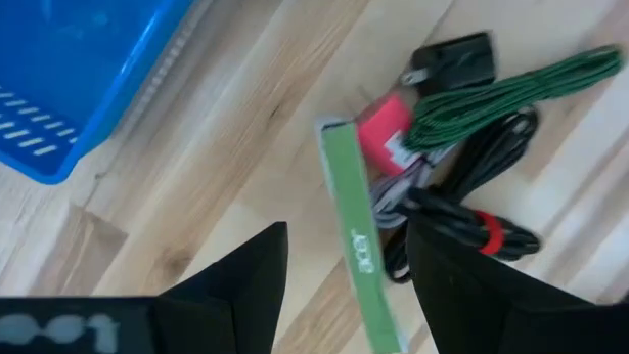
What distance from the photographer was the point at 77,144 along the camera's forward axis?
0.153m

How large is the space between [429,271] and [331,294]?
17.1 cm

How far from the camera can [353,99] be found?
0.221m

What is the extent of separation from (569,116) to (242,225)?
25.1 centimetres

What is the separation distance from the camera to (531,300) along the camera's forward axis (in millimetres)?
58

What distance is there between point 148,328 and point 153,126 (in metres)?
0.200

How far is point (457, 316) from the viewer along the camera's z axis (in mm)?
74

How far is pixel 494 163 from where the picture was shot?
0.713 ft

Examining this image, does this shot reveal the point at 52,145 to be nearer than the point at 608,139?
Yes

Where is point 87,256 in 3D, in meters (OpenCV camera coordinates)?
(-0.151, 0.053, 0.221)

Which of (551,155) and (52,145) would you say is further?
(551,155)

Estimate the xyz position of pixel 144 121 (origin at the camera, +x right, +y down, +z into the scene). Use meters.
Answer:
(-0.107, -0.035, 0.209)

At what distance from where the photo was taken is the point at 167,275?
0.230 metres

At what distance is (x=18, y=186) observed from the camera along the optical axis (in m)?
0.208

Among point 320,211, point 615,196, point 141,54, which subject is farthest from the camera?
point 615,196

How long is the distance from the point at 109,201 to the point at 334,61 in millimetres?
172

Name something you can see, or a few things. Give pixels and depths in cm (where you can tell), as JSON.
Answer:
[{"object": "green-edged white flat box", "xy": [351, 237], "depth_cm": 14.9}, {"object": "green braided cord", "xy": [512, 89]}]

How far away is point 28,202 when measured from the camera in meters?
0.210
